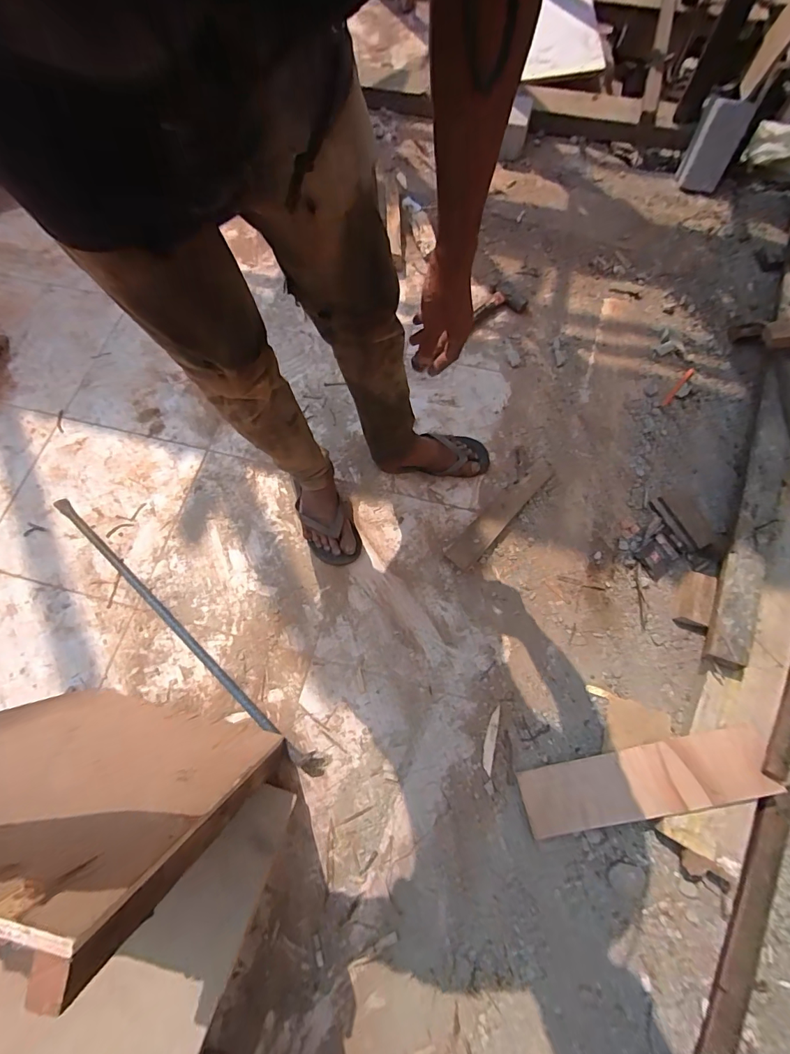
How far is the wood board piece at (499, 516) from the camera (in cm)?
99.5
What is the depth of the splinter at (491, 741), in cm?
84.7
